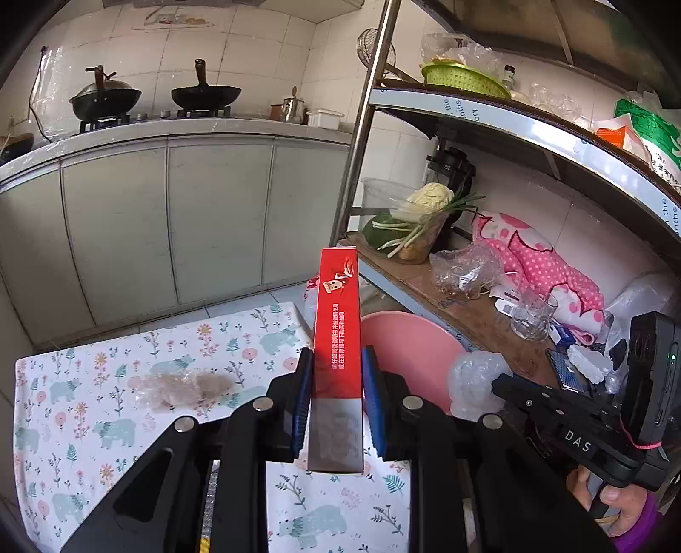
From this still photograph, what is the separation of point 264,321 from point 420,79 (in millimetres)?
998

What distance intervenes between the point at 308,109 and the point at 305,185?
0.588 m

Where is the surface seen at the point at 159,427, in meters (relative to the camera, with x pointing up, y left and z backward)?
(-0.155, 0.202, -0.215)

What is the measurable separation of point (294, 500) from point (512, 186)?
860 millimetres

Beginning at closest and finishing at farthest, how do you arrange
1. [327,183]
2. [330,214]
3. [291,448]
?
1. [291,448]
2. [327,183]
3. [330,214]

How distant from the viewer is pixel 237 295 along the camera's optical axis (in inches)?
44.48

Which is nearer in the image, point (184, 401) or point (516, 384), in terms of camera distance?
point (516, 384)

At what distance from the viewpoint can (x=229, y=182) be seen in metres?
0.823

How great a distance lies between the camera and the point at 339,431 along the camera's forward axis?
98mm

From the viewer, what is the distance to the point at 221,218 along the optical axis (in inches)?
34.77

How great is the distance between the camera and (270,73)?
106.2cm

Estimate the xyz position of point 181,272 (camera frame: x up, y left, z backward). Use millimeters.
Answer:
(68, 605, -883)

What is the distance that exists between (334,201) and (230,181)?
506mm

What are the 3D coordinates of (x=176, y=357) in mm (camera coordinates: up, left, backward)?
(-93, 220, -300)

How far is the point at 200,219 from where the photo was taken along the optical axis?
0.830 m

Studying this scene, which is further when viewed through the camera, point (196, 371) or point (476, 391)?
point (196, 371)

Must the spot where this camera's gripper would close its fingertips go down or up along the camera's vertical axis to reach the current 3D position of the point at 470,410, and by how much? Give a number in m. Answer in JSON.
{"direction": "down", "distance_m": 0.059}

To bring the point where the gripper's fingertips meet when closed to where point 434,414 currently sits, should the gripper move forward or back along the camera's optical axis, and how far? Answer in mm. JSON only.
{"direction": "back", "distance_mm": 58}

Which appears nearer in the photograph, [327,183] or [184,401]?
[184,401]

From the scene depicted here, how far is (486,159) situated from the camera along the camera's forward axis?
2.114 feet

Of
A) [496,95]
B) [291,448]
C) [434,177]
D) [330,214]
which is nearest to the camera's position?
[291,448]

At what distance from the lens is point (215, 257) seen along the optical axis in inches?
37.52

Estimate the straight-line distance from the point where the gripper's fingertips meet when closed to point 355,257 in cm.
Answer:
6.8

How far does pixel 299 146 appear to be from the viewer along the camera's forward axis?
0.910m

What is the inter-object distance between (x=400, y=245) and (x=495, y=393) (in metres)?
0.442

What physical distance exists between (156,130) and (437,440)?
3.027 ft

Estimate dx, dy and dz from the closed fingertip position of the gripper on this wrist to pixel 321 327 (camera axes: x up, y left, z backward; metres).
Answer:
(0.015, 0.009, -0.003)
